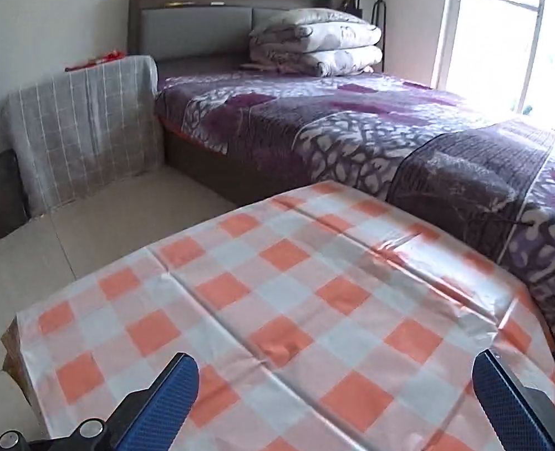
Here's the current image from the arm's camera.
[INFO] excess range of point (186, 62) relative to point (221, 145) (m): 0.617
[INFO] far object point (499, 167) vs point (248, 276): point (499, 167)
[INFO] depth of point (69, 385) (m): 0.309
[INFO] distance between point (248, 276) and point (69, 385) (m): 0.282
[INFO] point (349, 6)/point (177, 342) farther from lens: point (349, 6)
